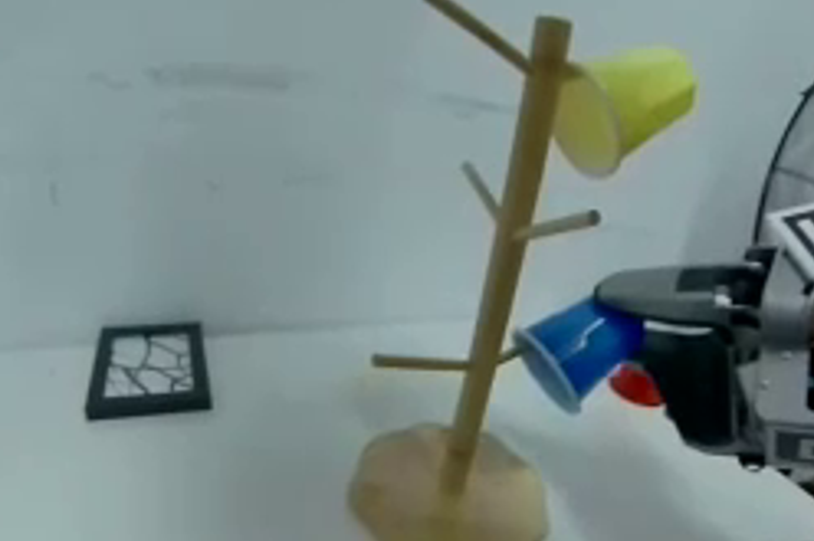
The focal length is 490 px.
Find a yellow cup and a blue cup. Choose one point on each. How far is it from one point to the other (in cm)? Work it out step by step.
Yellow cup: at (621, 100), depth ≈ 24.5 cm
Blue cup: at (569, 352), depth ≈ 31.1 cm
Gap in the image plane ≈ 14.2 cm
Depth gap = 31.1 - 24.5 = 6.6 cm
Straight-line distance = sqrt(gap in the image plane^2 + depth gap^2) = sqrt(14.2^2 + 6.6^2) = 15.7 cm
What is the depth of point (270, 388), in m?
0.491
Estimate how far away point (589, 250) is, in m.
0.747
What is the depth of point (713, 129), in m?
0.748
